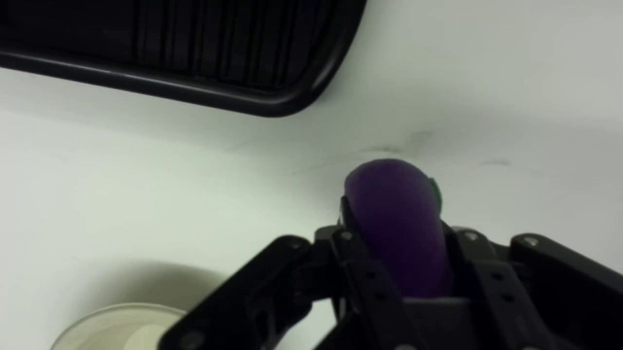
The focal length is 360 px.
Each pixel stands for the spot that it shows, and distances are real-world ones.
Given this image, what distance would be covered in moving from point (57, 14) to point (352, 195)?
0.206 metres

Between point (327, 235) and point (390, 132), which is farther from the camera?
point (390, 132)

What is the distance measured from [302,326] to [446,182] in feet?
0.493

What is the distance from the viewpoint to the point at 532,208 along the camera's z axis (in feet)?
0.750

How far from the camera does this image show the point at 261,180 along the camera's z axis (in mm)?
234

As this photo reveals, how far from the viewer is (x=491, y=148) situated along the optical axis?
0.722 ft

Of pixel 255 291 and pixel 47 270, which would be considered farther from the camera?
pixel 47 270

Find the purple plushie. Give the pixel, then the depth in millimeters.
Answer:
[399, 209], 148 millimeters

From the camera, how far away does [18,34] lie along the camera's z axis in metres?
0.217

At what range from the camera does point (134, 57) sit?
0.217 metres

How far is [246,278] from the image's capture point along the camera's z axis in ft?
0.338

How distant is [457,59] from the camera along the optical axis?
0.682 ft

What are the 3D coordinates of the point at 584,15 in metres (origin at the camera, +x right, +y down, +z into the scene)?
(0.150, -0.089, 0.198)

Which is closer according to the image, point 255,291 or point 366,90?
point 255,291

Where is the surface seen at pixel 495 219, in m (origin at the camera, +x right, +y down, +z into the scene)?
(0.118, 0.028, 0.232)

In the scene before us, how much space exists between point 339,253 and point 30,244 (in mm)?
255

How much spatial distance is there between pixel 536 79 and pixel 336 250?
17.3 centimetres

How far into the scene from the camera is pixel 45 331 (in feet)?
0.900
